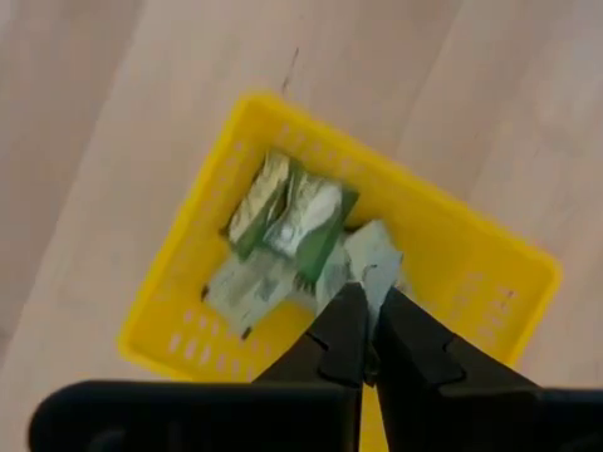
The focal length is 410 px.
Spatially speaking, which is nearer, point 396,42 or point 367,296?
point 367,296

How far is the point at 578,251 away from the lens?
0.23 meters

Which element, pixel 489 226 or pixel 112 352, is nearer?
pixel 489 226

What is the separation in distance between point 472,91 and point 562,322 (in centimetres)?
14.5

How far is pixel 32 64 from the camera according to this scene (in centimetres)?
19.0

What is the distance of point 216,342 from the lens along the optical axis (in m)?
0.19

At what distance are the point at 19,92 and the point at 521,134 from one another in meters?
0.25

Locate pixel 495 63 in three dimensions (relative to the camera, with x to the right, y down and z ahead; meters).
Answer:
(0.104, -0.087, 0.213)

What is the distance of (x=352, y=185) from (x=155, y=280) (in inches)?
3.81

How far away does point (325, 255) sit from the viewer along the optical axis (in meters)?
0.19

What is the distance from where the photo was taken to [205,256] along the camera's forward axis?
19.6 cm

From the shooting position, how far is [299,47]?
202 mm

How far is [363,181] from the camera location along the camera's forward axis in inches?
7.06

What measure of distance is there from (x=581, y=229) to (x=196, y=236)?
0.21 meters

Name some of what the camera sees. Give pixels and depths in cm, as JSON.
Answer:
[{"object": "tray", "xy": [488, 271], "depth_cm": 19.8}]

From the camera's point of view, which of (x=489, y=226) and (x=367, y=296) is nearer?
(x=367, y=296)

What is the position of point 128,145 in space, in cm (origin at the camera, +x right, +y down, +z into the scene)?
(-8.3, -3.9, 19.8)

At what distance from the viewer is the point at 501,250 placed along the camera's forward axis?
6.84 inches
